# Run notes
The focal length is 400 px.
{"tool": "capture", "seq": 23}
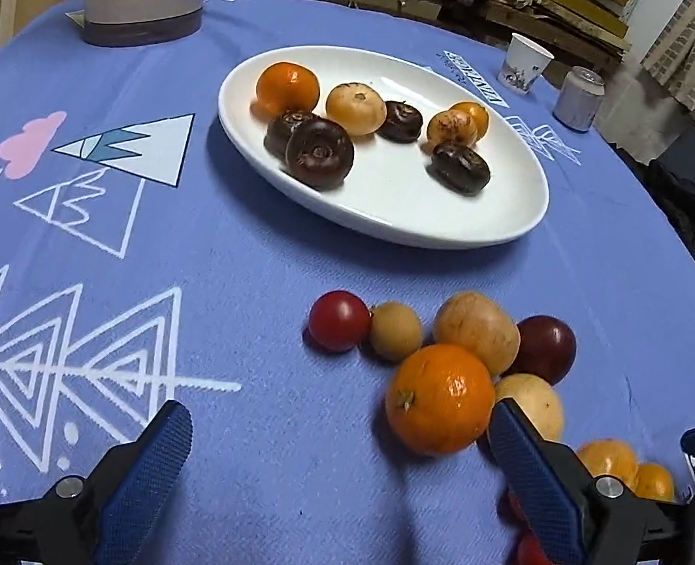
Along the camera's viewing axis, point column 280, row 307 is 19.6 centimeters out.
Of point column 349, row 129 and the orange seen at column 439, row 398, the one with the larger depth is point column 349, row 129.
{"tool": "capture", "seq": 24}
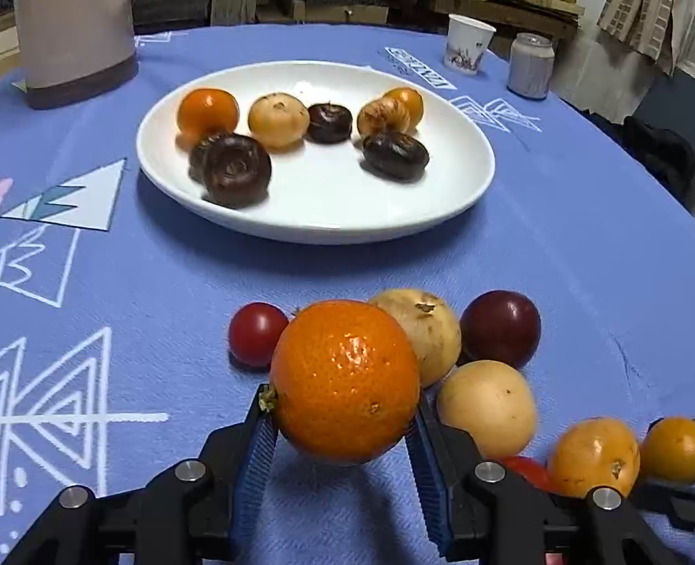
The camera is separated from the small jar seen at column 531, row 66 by 46.7 centimeters.
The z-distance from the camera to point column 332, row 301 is 11.3 centimeters.
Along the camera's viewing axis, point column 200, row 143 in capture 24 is 23.8 centimeters out.
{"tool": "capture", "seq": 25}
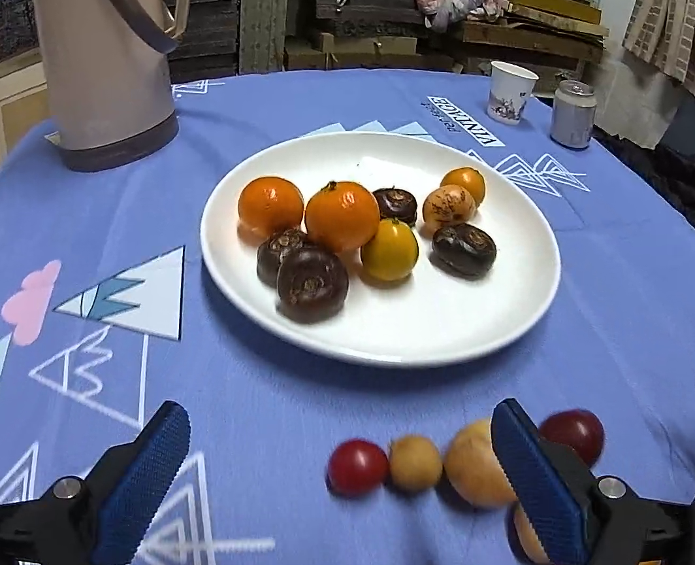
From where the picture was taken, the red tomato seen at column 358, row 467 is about 16.5 centimeters away.
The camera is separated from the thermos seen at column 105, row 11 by 27.5 centimeters.
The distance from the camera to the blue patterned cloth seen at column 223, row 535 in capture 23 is 12.4 centimeters.
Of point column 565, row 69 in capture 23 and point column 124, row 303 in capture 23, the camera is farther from point column 565, row 69 in capture 23.
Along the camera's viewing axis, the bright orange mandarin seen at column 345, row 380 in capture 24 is 9.2 centimeters out.
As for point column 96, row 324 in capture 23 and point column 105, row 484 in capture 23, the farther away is point column 96, row 324 in capture 23.
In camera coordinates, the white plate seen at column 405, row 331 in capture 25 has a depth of 24.1 centimeters.
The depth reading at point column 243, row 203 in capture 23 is 23.3 centimeters.
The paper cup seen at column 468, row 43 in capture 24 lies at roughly 49.6 centimeters from the camera.
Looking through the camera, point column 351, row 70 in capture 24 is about 35.6 centimeters away.
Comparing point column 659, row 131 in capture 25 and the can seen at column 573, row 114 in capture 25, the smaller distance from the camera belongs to the can seen at column 573, row 114 in capture 25.
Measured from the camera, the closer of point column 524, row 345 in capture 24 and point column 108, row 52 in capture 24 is point column 524, row 345 in capture 24.
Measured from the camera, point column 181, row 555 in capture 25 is 14.3 centimeters away.
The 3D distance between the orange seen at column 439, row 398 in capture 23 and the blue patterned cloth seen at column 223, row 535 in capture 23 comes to 9.8 centimeters.
